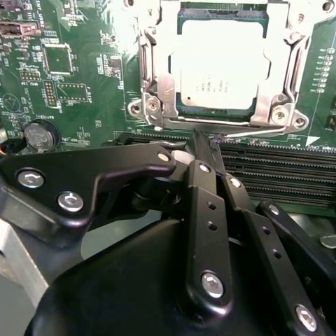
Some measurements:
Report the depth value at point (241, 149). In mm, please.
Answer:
163 millimetres.
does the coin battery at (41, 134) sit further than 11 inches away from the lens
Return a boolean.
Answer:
False
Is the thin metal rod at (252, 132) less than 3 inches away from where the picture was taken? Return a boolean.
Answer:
False
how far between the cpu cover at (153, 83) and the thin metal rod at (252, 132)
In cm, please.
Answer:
6.1 centimetres.
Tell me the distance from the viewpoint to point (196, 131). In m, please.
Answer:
0.152 metres.
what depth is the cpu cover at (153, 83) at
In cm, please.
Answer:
15.0 centimetres.
